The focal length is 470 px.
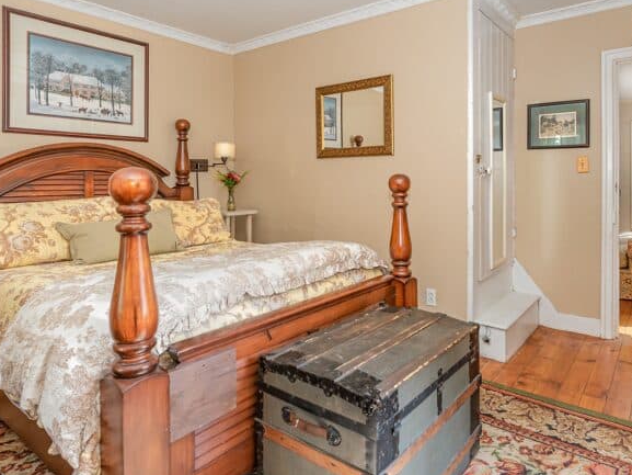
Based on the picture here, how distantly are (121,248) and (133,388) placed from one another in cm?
36

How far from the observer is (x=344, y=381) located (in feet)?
4.55

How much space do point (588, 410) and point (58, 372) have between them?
234 centimetres

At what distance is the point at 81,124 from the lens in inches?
137

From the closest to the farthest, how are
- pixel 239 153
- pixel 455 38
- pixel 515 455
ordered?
pixel 515 455
pixel 455 38
pixel 239 153

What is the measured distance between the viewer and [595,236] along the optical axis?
11.2 ft

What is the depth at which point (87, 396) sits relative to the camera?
1314 millimetres

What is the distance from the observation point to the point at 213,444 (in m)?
1.53

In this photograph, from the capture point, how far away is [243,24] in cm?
385

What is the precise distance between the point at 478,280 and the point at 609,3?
2.21m

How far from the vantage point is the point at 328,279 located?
2.14 meters

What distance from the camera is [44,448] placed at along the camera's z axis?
1.72 meters

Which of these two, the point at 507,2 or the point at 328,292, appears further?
the point at 507,2

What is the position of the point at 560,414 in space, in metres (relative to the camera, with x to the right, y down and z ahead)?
(1.22, 0.88, 2.26)

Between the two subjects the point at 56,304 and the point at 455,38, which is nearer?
the point at 56,304

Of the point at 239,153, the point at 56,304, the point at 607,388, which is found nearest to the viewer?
the point at 56,304

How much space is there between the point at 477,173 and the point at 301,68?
69.1 inches

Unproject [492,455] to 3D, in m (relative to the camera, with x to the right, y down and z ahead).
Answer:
(0.75, 0.92, 1.94)

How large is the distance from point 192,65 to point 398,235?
2.78m

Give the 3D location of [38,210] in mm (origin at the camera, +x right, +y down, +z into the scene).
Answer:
(-1546, -154, 2729)

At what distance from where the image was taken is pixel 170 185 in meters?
4.07

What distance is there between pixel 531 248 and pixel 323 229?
174 centimetres

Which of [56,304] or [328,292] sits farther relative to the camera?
[328,292]
